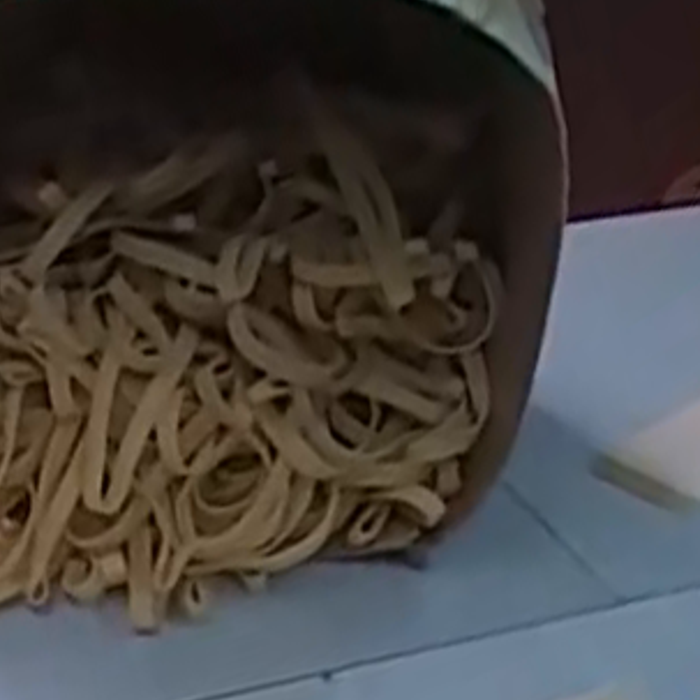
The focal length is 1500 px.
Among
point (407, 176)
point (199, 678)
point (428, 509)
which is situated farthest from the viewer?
point (407, 176)

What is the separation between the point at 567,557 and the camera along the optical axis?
2.305 ft

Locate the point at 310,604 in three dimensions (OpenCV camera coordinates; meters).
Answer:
(-0.017, 0.114, 0.669)

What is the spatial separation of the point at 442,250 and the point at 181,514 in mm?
173

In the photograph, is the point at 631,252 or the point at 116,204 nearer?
the point at 116,204

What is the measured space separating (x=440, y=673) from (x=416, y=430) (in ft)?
0.417

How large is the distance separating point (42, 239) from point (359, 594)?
0.732ft

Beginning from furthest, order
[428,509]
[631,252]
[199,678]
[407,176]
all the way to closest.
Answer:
[631,252], [407,176], [428,509], [199,678]

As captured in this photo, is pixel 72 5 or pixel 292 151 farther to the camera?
pixel 292 151

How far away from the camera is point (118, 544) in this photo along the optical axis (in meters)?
0.669

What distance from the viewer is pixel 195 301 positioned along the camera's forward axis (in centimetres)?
68.7

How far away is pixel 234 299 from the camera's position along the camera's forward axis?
68.2cm

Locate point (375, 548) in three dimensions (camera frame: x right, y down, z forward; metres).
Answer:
(0.012, 0.093, 0.702)

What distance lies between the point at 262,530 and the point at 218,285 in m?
0.112

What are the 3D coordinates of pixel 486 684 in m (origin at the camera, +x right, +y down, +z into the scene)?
(0.057, 0.139, 0.621)

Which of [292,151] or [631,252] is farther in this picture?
[631,252]

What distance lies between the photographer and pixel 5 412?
68.0cm

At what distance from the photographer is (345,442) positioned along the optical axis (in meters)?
0.717

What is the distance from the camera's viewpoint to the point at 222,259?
0.679 m

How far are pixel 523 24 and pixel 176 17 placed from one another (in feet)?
0.521

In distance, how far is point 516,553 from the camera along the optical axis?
0.698m

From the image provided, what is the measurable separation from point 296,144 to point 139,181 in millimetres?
78

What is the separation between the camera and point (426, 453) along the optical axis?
0.708 meters
